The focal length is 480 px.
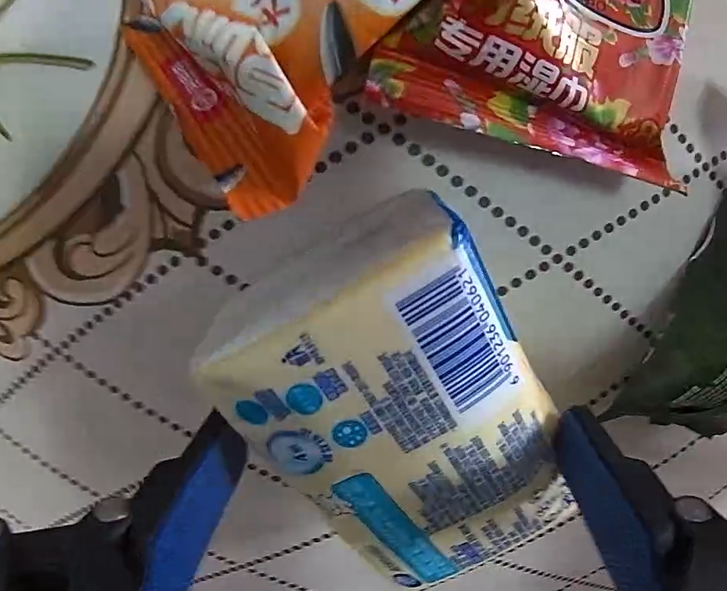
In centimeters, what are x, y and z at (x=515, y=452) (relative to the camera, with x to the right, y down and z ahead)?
(3.2, 3.3, 9.4)

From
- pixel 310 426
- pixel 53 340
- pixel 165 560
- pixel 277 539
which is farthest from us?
pixel 277 539

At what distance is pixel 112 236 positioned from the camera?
0.105m

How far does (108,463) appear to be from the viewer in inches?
5.28

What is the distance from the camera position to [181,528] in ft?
0.249

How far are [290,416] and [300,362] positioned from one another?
0.040 feet

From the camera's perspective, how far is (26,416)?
126mm

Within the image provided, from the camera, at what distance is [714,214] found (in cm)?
11.2

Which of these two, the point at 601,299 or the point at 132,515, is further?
the point at 601,299

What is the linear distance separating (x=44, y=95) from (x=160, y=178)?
0.121ft

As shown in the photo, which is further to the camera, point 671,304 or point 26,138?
point 671,304

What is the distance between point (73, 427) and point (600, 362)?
16.4 centimetres

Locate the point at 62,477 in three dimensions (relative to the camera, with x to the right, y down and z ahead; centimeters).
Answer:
(-10.7, 6.4, 13.6)

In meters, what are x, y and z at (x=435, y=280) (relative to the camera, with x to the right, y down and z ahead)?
(0.011, -0.002, 0.076)

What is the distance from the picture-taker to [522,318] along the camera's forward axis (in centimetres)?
12.2

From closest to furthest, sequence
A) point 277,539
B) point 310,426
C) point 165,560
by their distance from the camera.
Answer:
1. point 165,560
2. point 310,426
3. point 277,539

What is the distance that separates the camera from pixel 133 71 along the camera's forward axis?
0.087 m

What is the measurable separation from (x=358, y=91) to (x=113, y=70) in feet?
0.181

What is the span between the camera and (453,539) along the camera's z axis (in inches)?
4.09

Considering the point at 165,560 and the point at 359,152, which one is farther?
the point at 359,152

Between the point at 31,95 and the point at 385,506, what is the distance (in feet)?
0.405

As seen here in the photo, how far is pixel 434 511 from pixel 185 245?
8.3 centimetres

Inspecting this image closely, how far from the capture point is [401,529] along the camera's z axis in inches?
3.96
